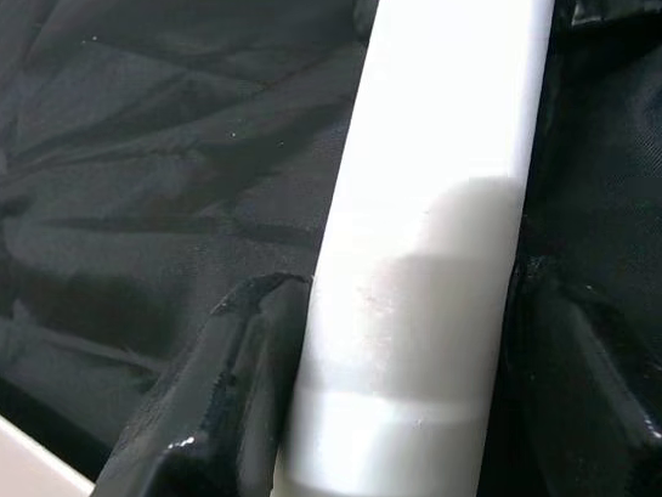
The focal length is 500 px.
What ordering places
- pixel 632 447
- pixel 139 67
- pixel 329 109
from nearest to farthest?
pixel 632 447 < pixel 329 109 < pixel 139 67

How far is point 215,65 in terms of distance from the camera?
18.1 cm

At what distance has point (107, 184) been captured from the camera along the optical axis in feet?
0.651

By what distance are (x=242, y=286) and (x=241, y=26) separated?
0.128 meters

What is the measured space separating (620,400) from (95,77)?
0.247 metres

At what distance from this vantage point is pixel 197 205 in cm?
16.0

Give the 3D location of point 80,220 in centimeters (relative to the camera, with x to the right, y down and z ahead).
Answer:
(-9.9, -1.1, 20.1)

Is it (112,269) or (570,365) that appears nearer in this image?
(570,365)

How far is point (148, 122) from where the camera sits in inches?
7.70

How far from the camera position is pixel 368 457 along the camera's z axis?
0.244 ft

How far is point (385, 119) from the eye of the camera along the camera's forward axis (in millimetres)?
92

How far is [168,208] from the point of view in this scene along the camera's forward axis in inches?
6.63

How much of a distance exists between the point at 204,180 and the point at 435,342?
0.108 m

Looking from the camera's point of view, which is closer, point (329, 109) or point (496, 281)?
point (496, 281)

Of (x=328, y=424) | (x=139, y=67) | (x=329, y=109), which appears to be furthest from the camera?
(x=139, y=67)

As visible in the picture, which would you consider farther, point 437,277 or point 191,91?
point 191,91

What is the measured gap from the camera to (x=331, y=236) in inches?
3.63

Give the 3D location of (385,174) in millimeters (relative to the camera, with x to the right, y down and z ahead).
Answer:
(10, -13, 86)

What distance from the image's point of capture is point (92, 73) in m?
0.236

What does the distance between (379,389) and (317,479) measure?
1.7 cm

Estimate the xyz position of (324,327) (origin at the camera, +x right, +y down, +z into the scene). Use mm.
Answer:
(-1, 14, 85)

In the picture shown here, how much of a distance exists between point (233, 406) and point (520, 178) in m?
0.062

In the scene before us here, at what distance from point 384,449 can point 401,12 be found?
82 mm
